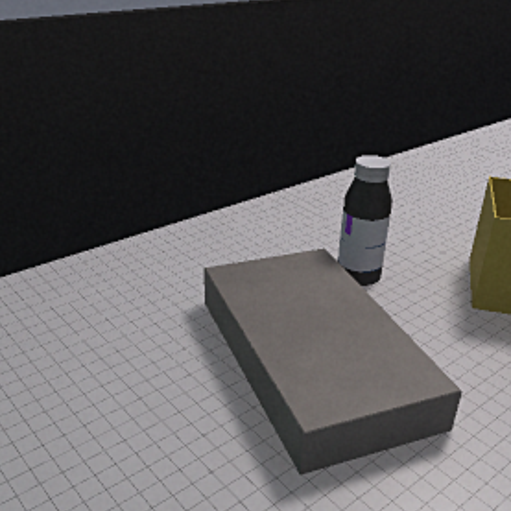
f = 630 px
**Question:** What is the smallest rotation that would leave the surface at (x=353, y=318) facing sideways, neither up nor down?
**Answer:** 90°

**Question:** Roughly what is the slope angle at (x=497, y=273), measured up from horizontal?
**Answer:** 90°

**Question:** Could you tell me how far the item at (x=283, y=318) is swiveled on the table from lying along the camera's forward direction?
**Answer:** 22°

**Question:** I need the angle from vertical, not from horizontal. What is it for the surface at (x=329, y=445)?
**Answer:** 0°

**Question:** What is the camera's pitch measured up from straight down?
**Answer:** 61°

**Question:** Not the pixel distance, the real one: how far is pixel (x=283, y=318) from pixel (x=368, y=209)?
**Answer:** 13.9 centimeters

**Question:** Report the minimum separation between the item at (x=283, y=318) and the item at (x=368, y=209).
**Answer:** 1.9 centimeters

